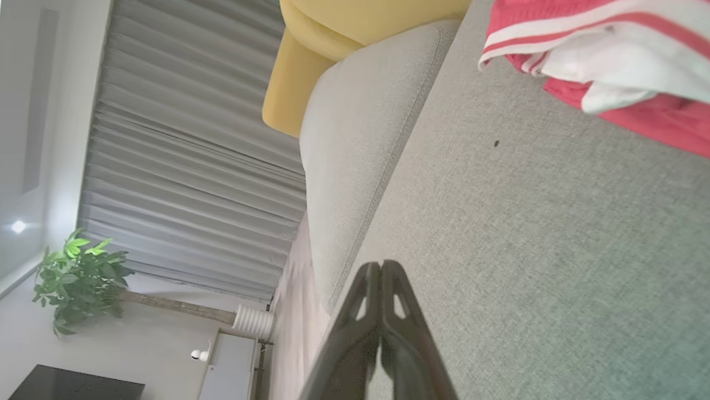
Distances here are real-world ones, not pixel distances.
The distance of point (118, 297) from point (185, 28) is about 2.37 m.
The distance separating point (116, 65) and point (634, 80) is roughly 4.01 m.
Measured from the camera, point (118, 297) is 3.16 m away.
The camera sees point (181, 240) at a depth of 3.84 m.
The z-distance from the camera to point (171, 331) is 3.21 m.
